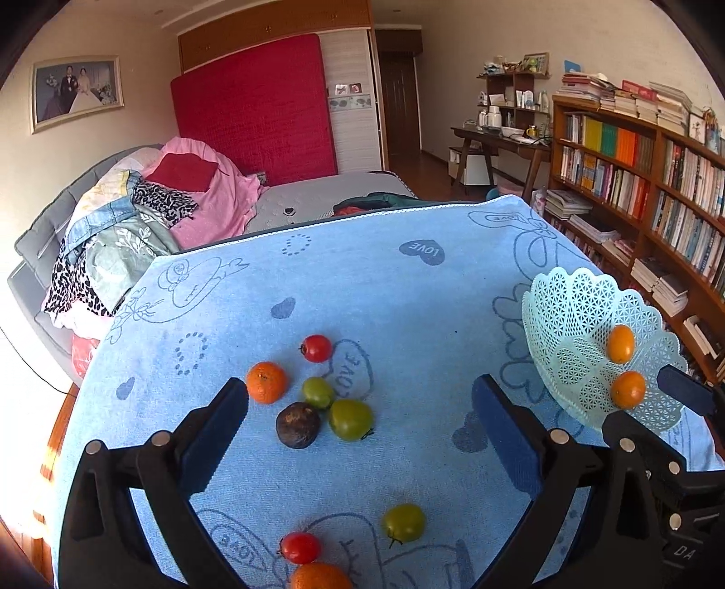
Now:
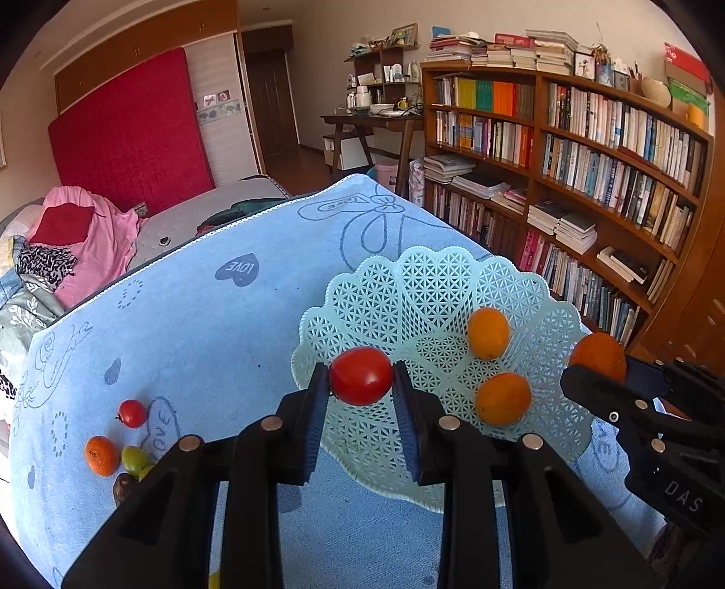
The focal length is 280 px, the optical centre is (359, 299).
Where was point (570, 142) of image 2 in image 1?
[679, 203]
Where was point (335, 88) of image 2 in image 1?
[462, 102]
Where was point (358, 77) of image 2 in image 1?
[490, 96]
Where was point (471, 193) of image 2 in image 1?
[585, 235]
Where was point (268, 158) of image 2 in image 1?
[391, 157]
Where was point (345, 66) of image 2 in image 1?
[476, 83]
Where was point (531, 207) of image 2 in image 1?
[637, 261]
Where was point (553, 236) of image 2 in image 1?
[650, 293]
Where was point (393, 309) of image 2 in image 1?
[563, 311]
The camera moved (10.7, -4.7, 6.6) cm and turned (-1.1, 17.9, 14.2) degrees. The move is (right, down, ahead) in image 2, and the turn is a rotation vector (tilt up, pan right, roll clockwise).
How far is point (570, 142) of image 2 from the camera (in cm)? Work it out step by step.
Match in image 1: (679, 203)
Lens distortion: too large to triangulate
Depth ≈ 81.4 cm
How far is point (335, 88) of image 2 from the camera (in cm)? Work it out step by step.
Match in image 1: (462, 102)
Lens distortion: too large to triangulate
Depth ≈ 271.5 cm
